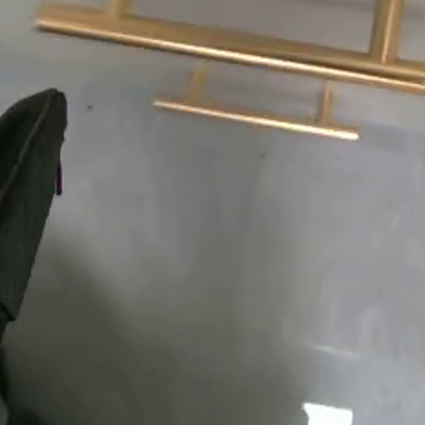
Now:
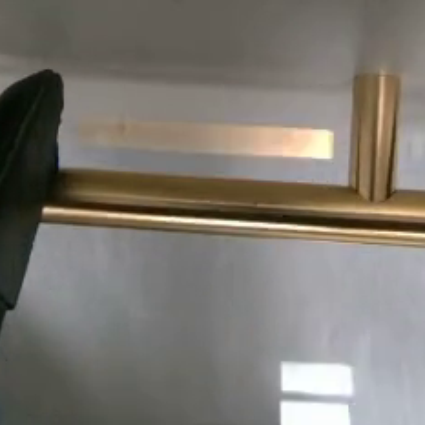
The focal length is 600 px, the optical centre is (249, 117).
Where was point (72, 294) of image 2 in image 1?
[124, 247]
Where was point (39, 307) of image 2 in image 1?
[95, 255]
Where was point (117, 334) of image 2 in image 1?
[158, 286]
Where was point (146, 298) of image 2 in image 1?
[186, 258]
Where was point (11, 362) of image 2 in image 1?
[67, 298]
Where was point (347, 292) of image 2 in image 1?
[359, 274]
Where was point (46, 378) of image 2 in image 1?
[94, 316]
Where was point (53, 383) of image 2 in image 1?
[99, 322]
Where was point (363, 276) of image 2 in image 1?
[375, 262]
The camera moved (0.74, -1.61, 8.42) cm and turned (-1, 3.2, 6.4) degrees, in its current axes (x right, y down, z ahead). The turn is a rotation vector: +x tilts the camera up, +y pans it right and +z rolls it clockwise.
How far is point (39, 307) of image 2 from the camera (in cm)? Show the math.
In image 1: (95, 255)
Lens distortion: small
Corrected for the turn = (95, 255) rotated by (1, -3.2, -6.4) degrees = (76, 264)
Disparity in y = 264 − 307 = -43 px
Pixels from centre = 264 − 117 = 147 px
Depth = (focal length × move down − pixels from centre × move ahead) / disparity = (600 × (-1.61) − 147 × 8.42) / (-43) = (-966 − 1237.74) / (-43) = -2203.74 / (-43) = 51.2 cm
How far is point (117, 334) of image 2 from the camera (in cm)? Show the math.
In image 1: (158, 286)
Lens distortion: small
Corrected for the turn = (158, 286) rotated by (1, -3.2, -6.4) degrees = (143, 287)
Disparity in y = 287 − 334 = -47 px
Pixels from centre = 287 − 117 = 170 px
Depth = (focal length × move down − pixels from centre × move ahead) / disparity = (600 × (-1.61) − 170 × 8.42) / (-47) = (-966 − 1431.4) / (-47) = -2397.4 / (-47) = 51.0 cm
